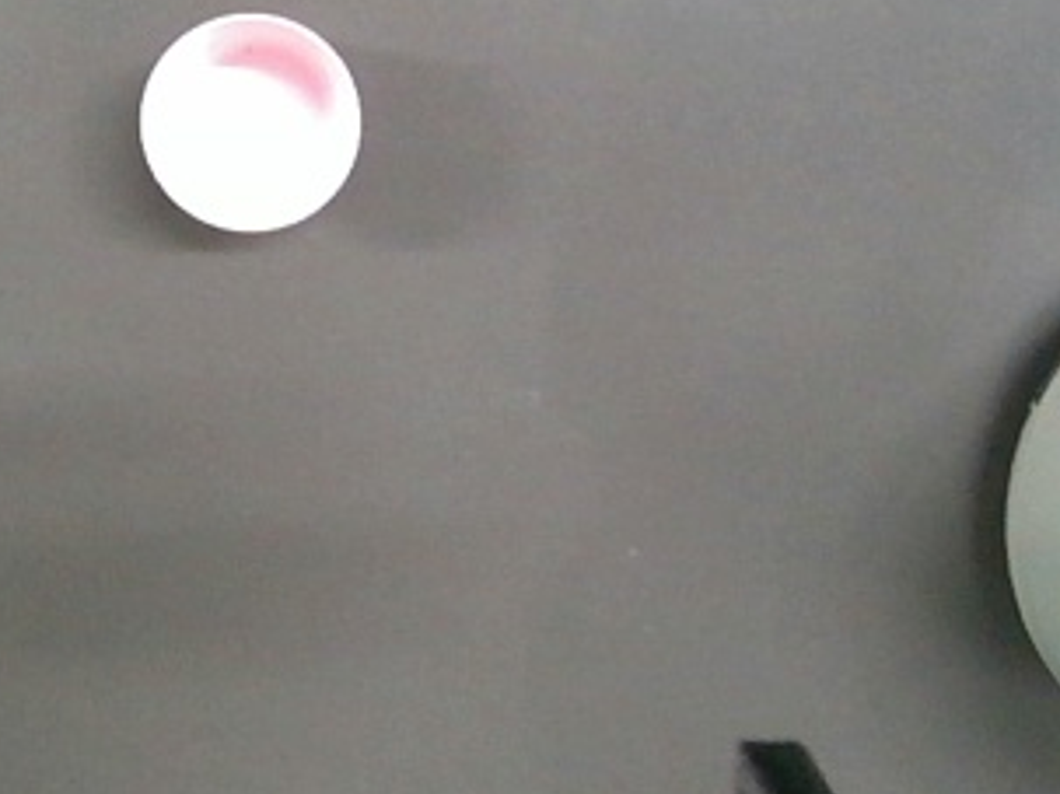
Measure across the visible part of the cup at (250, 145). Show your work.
Physical size ~ 8.4 cm
Edges: (250, 15), (250, 232)
Size in the image = 232 - 15 = 217 px
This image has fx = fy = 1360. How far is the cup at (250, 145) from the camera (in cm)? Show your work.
Depth = focal length * physical size / size in the image = 1360 * 8.4 / 217 = 52.6 cm
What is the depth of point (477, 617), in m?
0.604
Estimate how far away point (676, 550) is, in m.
0.602
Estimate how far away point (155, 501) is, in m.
0.587
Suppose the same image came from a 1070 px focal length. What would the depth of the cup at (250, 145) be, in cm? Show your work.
Depth = focal length * physical size / size in the image = 1070 * 8.4 / 217 = 41.4 cm
